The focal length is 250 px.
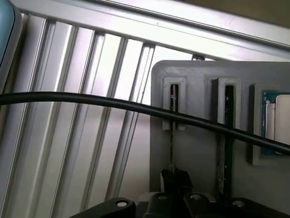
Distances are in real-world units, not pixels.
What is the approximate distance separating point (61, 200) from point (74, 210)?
0.01 metres

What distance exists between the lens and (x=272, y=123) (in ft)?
0.56

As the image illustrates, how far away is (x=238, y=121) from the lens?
0.551 feet

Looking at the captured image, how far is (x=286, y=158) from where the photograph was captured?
181mm

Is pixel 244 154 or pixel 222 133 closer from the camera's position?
pixel 222 133

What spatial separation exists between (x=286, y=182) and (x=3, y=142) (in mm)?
225

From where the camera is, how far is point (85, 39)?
0.649 ft

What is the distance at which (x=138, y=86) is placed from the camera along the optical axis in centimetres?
19.8

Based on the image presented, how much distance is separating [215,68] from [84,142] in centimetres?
11.8

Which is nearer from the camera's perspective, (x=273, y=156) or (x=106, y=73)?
(x=273, y=156)

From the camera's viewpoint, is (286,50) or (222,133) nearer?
(222,133)

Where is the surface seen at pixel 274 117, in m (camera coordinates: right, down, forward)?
(0.091, 0.006, 0.169)

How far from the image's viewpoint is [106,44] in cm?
19.7

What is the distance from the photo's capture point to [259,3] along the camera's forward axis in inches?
39.43

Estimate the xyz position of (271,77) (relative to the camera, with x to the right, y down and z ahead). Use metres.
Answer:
(0.095, -0.024, 0.182)

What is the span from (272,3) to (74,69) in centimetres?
106.9

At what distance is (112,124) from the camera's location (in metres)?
0.20

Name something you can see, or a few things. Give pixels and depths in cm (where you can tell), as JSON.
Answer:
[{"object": "ram", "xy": [170, 144], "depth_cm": 18.9}, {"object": "black cable", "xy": [79, 99]}]
